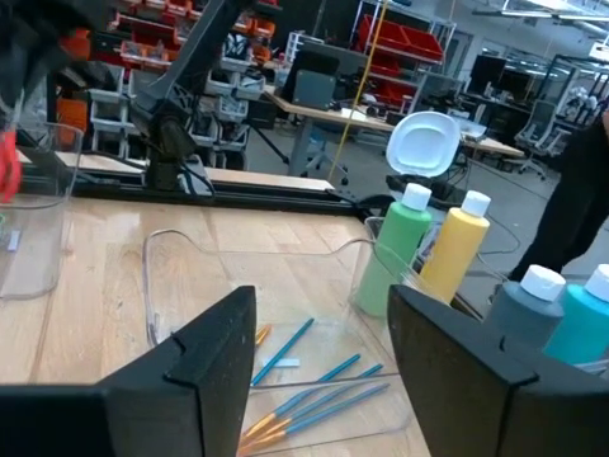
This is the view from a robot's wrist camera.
The distance from the camera to point column 338, row 310 is 0.51m.
The distance from the camera to point column 378, row 147 is 4.68m.
The distance from the camera to point column 585, row 298 is 0.37m.
The distance from the camera to point column 227, row 112 is 2.21m.
The distance from the camera to point column 311, row 85 is 2.28m.
The distance from the camera to point column 169, row 260 is 0.51m.
The image puts point column 164, row 20 at a depth of 2.01m.
